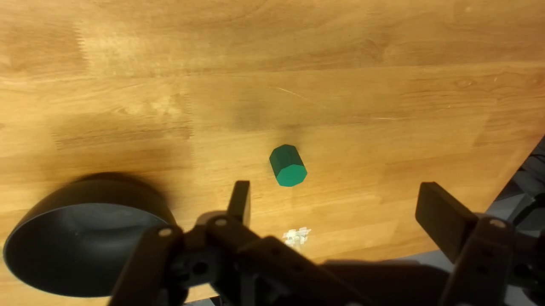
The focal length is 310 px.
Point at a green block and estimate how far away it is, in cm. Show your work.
Position in the image: (286, 162)
Edge pixels: (278, 146), (295, 184)
Apparent span = sqrt((295 - 278)^2 + (184 - 146)^2) = 42 px
True span: about 5.2 cm
Depth = focal length * true span / apparent span = 310 * 5.2 / 42 = 38.4 cm
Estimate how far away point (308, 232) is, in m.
0.54
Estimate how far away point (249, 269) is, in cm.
9.1
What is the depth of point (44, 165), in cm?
32.9
